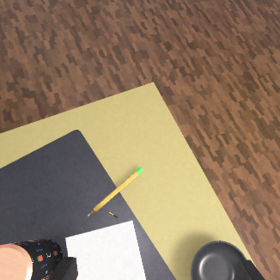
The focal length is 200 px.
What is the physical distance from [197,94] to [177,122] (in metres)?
0.290

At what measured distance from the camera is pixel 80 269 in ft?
0.844

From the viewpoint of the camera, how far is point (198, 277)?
1.029ft

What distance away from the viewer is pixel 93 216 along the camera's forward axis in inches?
14.20

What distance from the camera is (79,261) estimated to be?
262mm

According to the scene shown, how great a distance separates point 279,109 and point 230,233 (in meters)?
1.526

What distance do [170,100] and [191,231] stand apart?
124.0 cm

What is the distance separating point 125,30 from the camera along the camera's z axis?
69.38 inches

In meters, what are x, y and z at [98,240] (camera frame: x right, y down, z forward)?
(-0.063, 0.152, 0.275)

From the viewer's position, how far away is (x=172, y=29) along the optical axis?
1.801m

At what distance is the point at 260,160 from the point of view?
1332 mm

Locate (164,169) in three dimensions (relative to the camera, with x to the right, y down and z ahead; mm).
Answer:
(52, 66, 409)

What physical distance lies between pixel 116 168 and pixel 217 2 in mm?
2155

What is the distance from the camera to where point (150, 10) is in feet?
6.153
